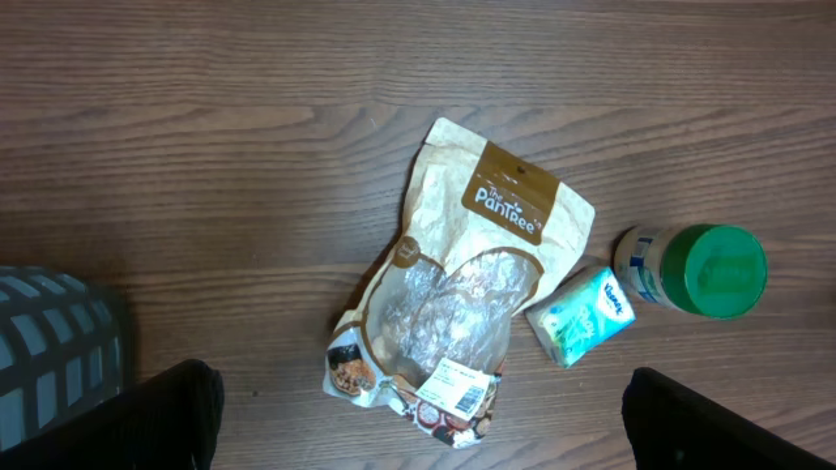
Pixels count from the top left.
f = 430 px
How should I move — left/right, up/down — so the gripper aims at the white label sticker at (453, 389)?
Translate 2.5 cm to the right and 16.2 cm down.

How far ahead along the tool axis is the white label sticker at (453, 389) from the TCP?
15.5 cm more.

What's the distance to the green cap at (712, 273) from the camera position?
Approximately 28.8 cm.

Is the gap between the fingertips and the teal-green wrapper at (584, 312) smaller than 40 cm?
Yes.

is the green cap at (712, 273) more right than the gripper fingers
Yes.

